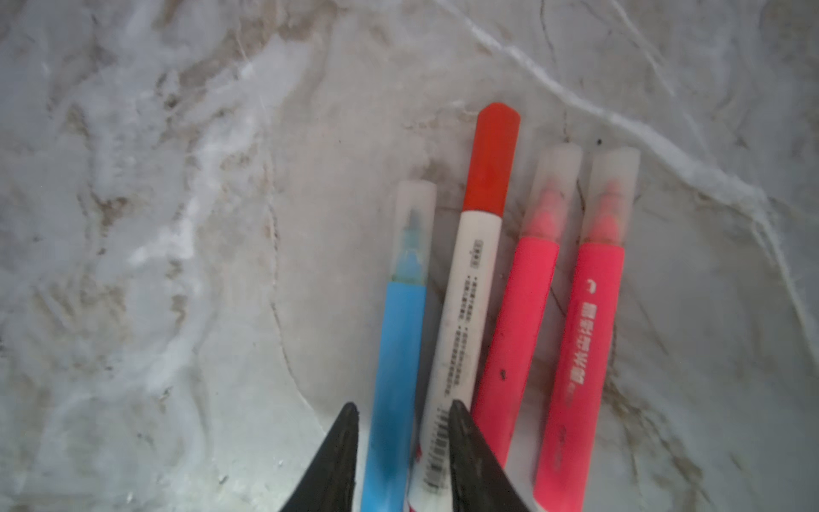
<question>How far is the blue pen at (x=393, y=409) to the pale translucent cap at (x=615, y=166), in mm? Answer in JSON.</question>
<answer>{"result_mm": 120}</answer>
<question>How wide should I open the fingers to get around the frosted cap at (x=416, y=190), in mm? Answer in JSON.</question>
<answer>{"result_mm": 15}</answer>
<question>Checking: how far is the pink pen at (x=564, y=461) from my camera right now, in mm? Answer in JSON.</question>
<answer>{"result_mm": 102}</answer>
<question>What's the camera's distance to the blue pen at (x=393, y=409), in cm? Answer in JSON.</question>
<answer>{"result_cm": 10.0}</answer>
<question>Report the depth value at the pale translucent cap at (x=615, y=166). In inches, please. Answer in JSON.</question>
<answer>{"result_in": 4.4}</answer>
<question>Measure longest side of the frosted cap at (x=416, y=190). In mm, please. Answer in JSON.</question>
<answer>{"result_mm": 39}</answer>
